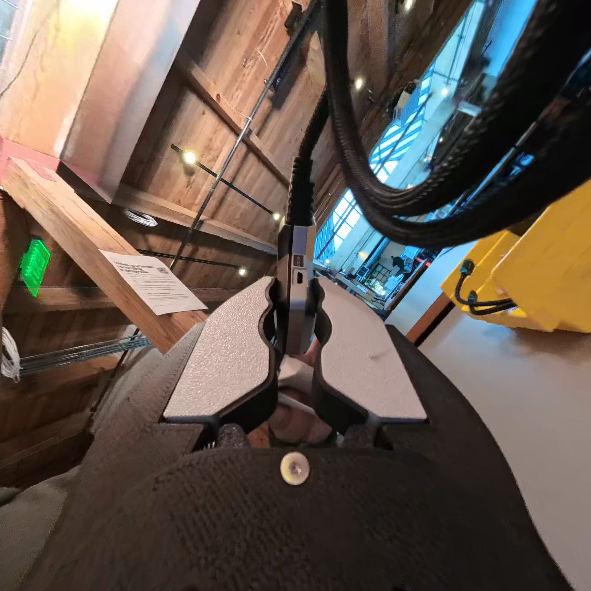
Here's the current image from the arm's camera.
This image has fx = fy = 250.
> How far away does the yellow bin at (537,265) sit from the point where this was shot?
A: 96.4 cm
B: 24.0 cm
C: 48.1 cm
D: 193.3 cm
B
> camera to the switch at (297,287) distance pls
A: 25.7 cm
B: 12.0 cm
B
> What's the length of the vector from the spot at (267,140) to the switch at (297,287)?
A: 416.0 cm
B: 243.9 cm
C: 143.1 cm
A
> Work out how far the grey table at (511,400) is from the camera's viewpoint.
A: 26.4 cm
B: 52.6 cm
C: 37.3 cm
A
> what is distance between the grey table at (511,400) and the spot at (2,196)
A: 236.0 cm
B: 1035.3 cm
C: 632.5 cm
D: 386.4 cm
A
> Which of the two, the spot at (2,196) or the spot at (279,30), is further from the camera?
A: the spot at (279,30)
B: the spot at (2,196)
A
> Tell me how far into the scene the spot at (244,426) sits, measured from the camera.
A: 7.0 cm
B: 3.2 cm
A
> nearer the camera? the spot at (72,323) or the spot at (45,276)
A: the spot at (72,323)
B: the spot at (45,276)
B
